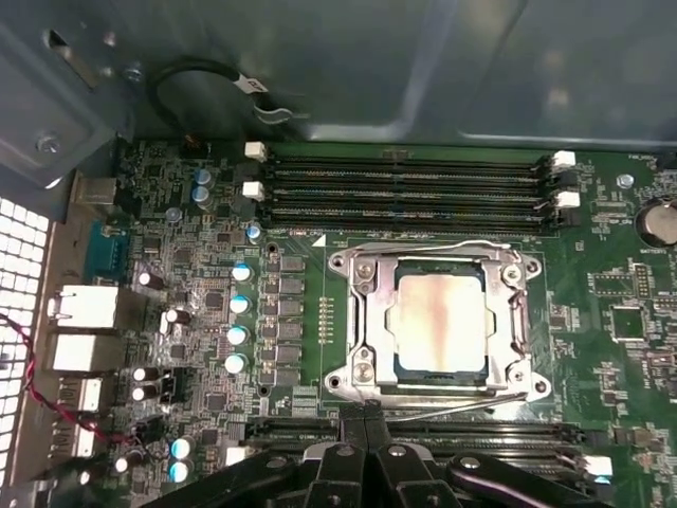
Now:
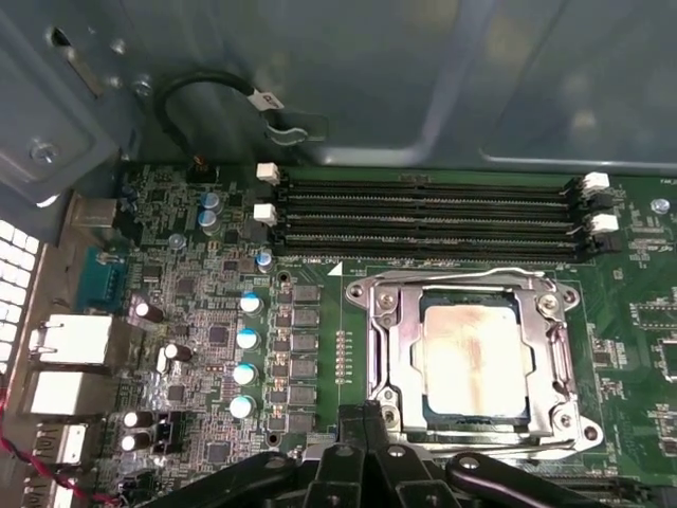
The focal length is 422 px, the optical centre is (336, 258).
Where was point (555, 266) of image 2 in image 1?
[522, 238]
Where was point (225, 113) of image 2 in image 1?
[214, 96]
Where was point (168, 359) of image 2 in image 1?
[169, 322]
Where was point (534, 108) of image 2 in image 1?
[505, 92]
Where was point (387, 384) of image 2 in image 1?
[364, 344]
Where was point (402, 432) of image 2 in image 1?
[376, 385]
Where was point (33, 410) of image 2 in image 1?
[55, 367]
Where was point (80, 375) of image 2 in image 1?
[94, 337]
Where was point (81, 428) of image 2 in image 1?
[97, 381]
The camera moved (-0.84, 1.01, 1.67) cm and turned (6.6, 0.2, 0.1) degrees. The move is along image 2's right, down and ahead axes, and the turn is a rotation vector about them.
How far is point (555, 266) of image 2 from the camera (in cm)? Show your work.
Same point in image 1: (522, 238)
Lens distortion: small
With the camera's turn undone = (522, 238) rotated by (-6.6, -0.2, -0.1) degrees = (520, 286)
Parallax in x = 520 − 555 = -35 px
Pixels from centre = 520 − 336 = 184 px
Depth = (focal length × move right − pixels from centre × move ahead) / parallax = (422 × (-0.84) − 184 × 1.67) / (-35) = (-354.48 − 307.28) / (-35) = -661.76 / (-35) = 18.9 cm
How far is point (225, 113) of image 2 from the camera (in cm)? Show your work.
Same point in image 1: (214, 96)
Lens distortion: small
With the camera's turn undone = (214, 96) rotated by (-6.6, -0.2, -0.1) degrees = (217, 150)
Parallax in y = 150 − 113 = 37 px
Pixels from centre = 150 − 258 = -108 px
Depth = (focal length × move down − pixels from centre × move ahead) / parallax = (422 × 1.01 − (-108) × 1.67) / 37 = (426.22 − (-180.36)) / 37 = 606.58 / 37 = 16.4 cm
